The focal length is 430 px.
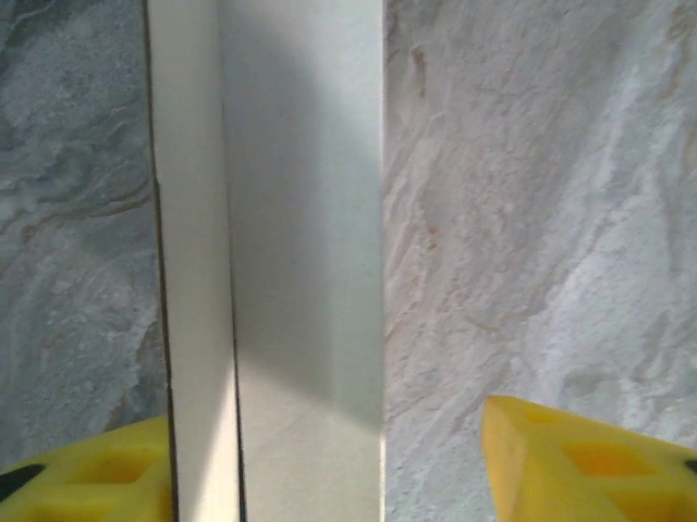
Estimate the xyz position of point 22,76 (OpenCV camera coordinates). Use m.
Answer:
(-0.177, -0.099, 0.226)

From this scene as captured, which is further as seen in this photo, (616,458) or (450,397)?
(450,397)

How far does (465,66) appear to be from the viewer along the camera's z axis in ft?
0.67

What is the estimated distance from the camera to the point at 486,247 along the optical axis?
210mm

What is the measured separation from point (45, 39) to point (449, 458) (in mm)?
305

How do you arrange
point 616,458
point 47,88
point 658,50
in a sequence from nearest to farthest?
point 616,458 < point 658,50 < point 47,88

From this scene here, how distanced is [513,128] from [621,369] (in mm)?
129

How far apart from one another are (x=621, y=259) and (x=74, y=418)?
0.989 ft

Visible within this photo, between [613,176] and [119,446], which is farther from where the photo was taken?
[613,176]

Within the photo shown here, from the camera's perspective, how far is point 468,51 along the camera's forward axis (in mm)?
204

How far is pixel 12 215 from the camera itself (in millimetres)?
232

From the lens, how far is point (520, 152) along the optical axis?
0.21m

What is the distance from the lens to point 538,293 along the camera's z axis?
8.25 inches

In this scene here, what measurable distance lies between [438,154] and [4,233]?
0.24m

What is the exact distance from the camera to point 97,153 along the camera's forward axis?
0.23 meters

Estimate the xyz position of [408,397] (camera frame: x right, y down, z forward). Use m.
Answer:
(0.028, 0.070, 0.219)

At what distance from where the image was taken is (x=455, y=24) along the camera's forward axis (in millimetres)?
204
